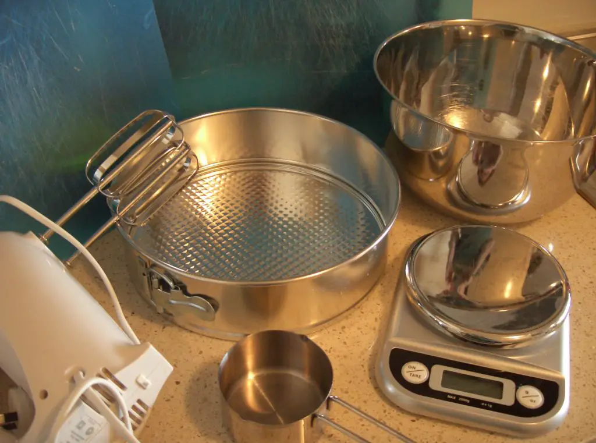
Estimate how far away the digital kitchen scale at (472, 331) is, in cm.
64.1
